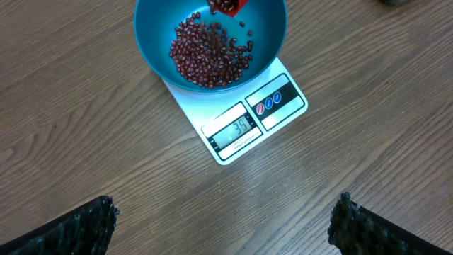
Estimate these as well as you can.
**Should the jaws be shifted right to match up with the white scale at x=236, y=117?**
Yes

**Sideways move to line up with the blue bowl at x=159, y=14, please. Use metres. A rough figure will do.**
About 0.08 metres left.

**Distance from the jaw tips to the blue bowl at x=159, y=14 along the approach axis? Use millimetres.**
About 248 millimetres.

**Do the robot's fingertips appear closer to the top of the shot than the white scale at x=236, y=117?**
No.

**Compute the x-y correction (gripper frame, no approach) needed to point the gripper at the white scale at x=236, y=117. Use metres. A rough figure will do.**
Go 0.01 metres right and 0.05 metres down.

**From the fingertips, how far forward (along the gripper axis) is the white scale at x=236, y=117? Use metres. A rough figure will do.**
0.22 metres.

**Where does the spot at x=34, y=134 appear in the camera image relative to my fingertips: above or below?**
The spot at x=34, y=134 appears above the fingertips in the camera image.

